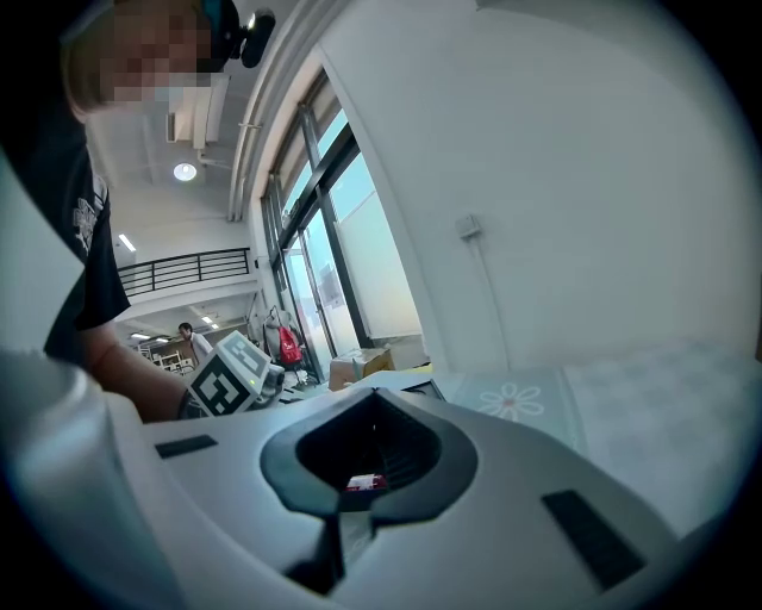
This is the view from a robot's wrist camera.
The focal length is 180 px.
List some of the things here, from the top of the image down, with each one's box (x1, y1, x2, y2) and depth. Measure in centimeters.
1. red bag: [279, 326, 302, 365], 248.6 cm
2. cardboard box: [329, 348, 394, 391], 122.2 cm

